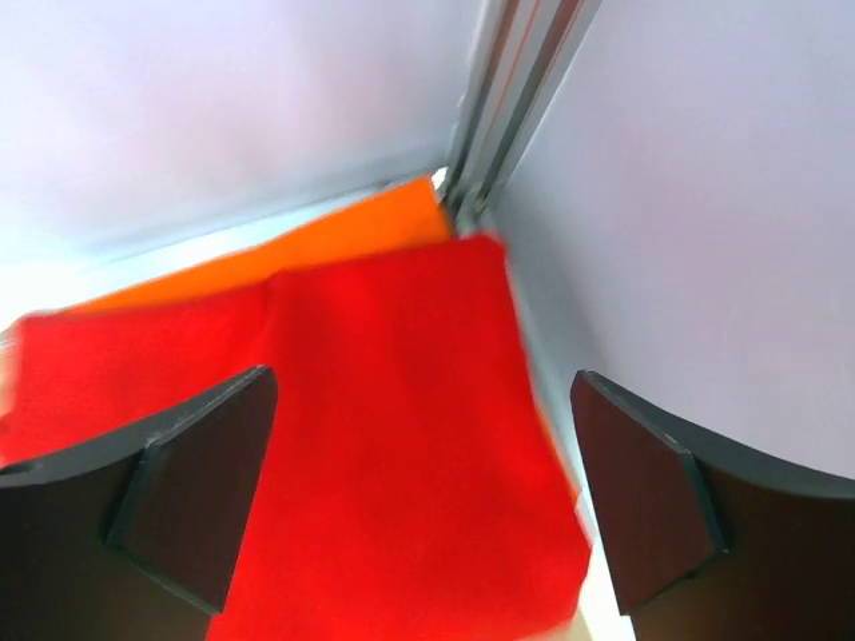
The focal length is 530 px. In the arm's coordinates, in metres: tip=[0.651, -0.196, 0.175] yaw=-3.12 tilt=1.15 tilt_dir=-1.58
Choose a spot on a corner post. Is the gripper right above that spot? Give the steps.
Corner post: at (515, 80)
Spot straight below the gripper: (404, 418)
Gap right in the image: about 0.042 m
Gap up in the image: about 0.136 m
Image right, in the arm's axes = (cos(yaw), sin(yaw)) = (cos(-3.12), sin(-3.12)) = (-1.000, -0.022)
Image up, in the arm's axes = (-sin(yaw), cos(yaw)) = (0.022, -1.000)
Move = gap right * image right + gap up * image up = 0.042 * (-1.000, -0.022) + 0.136 * (0.022, -1.000) = (-0.039, -0.137) m
Target = tip + move = (0.651, -0.196) + (-0.039, -0.137) = (0.612, -0.333) m
Distance to move = sqrt((-0.039)^2 + (-0.137)^2) = 0.142 m
Lined up (within 0.02 m)? 0.142 >= 0.02, so no
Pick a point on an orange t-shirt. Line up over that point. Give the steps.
Orange t-shirt: at (334, 241)
Spot straight below the gripper: (404, 418)
Gap right in the image: about -0.038 m
Gap up in the image: about 0.091 m
Image right, in the arm's axes = (cos(yaw), sin(yaw)) = (cos(-3.12), sin(-3.12)) = (-1.000, -0.022)
Image up, in the arm's axes = (-sin(yaw), cos(yaw)) = (0.022, -1.000)
Move = gap right * image right + gap up * image up = -0.038 * (-1.000, -0.022) + 0.091 * (0.022, -1.000) = (0.040, -0.090) m
Target = tip + move = (0.651, -0.196) + (0.040, -0.090) = (0.691, -0.286) m
Distance to move = sqrt(0.040^2 + (-0.090)^2) = 0.098 m
Lined up to begin with (within 0.02 m)? 0.098 >= 0.02, so no
